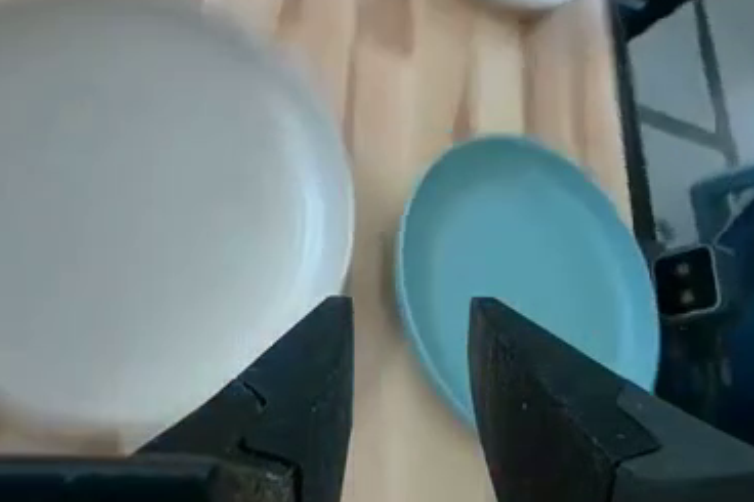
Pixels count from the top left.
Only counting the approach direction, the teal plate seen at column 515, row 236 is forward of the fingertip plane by 0.281m.
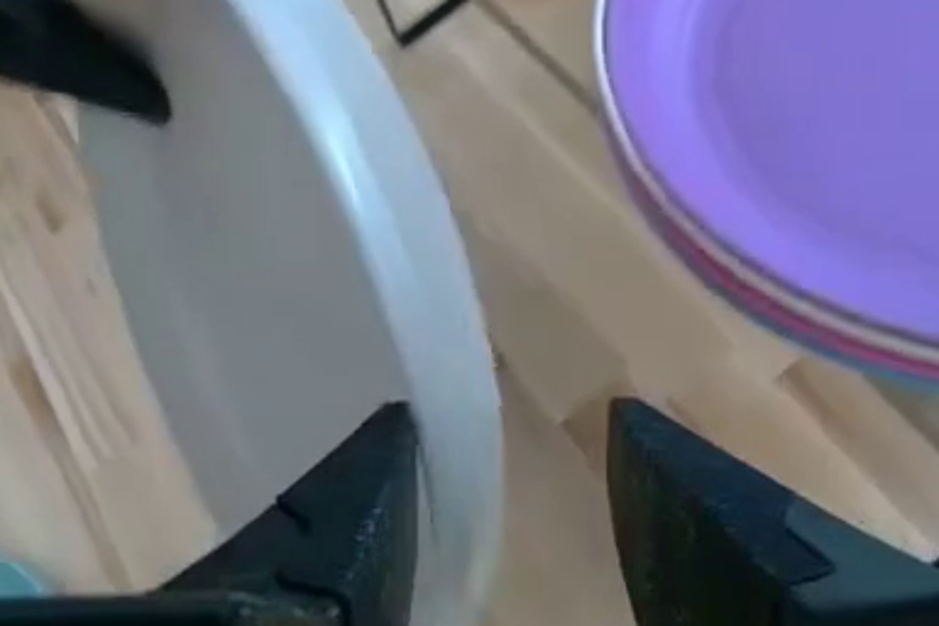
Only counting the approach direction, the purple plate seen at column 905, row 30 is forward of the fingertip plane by 0.141m.
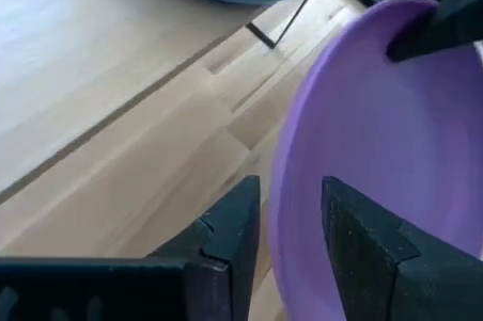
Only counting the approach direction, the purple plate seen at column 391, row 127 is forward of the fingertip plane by 0.105m.
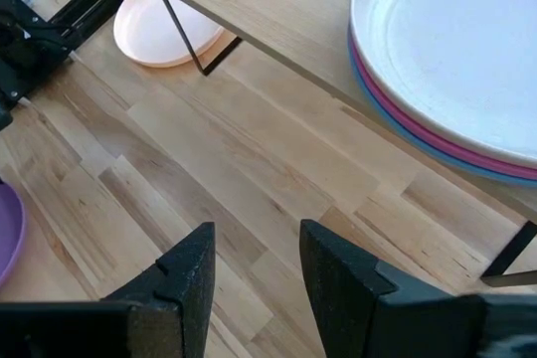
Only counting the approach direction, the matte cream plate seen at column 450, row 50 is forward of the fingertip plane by 0.113m.
